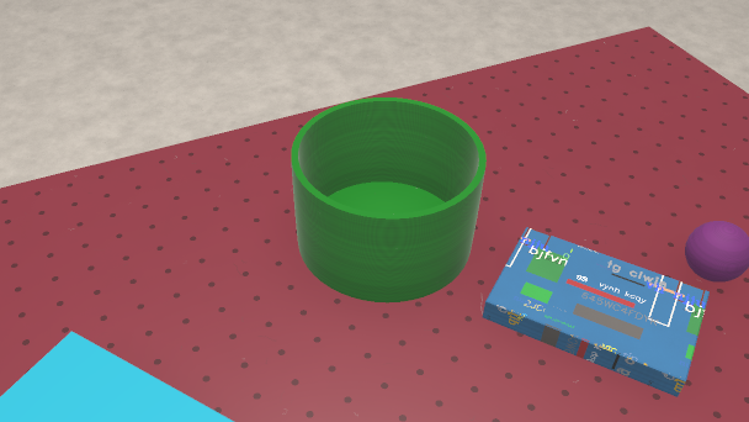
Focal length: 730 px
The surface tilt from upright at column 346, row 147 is 0 deg.
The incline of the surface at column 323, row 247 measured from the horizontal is 89 deg.
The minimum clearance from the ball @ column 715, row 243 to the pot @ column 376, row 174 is 148 millimeters.
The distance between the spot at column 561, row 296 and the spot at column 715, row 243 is 113 millimeters.
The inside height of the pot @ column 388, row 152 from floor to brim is 77 millimeters.
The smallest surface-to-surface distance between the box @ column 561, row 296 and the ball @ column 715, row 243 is 16 millimeters.
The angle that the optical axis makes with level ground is 43 deg.
